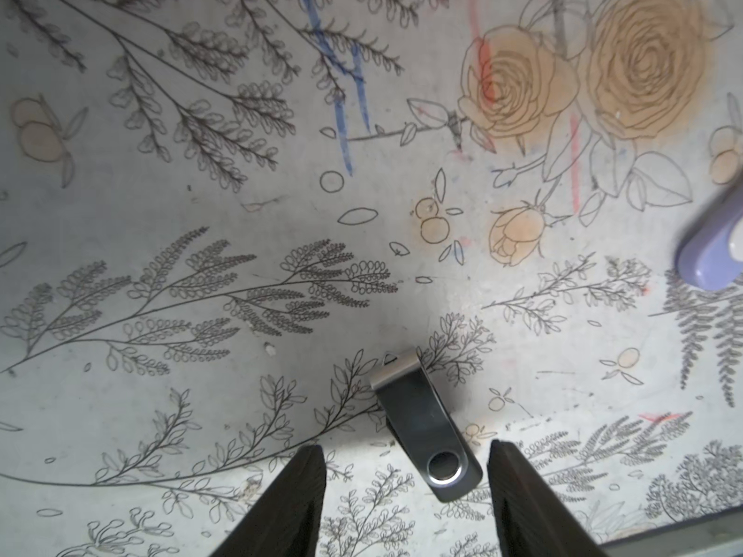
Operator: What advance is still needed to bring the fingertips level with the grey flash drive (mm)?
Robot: approx. 6 millimeters
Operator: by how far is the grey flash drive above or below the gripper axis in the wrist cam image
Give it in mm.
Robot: 6 millimeters up
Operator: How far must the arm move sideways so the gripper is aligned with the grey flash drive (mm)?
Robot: 6 millimeters right
